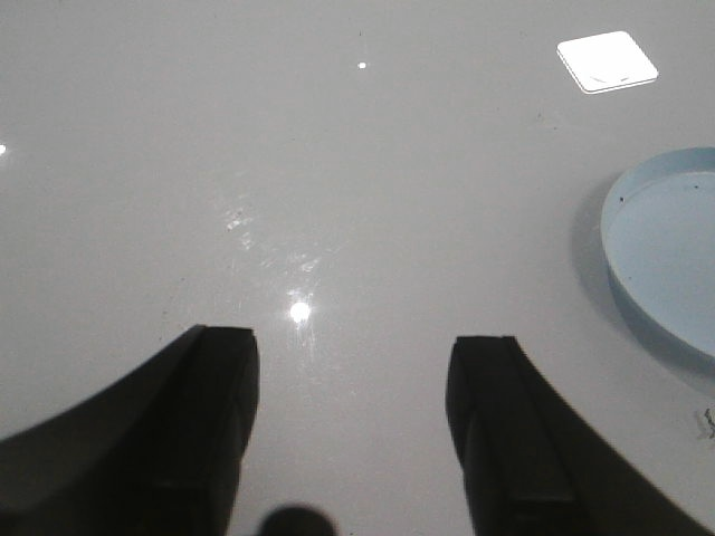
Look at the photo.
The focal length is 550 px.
Need depth of point (466,465) from the camera.
1) 53 mm
2) 98 mm
2
Is it more than 480 mm from the camera to point (3,34)?
1) Yes
2) No
1
What's the extra depth of point (351,123) beyond point (261,499)?
1) 26 mm
2) 180 mm
3) 94 mm
4) 49 mm
2
For this photo, is point (131,385) or point (609,337) closer to the camera?
1) point (131,385)
2) point (609,337)
1
dist point (260,278) to point (131,385)?
1) 156 mm
2) 109 mm
3) 223 mm
4) 320 mm
4
How far does point (260,278) lie from the point of view of this shot?
1) 256 mm
2) 406 mm
2
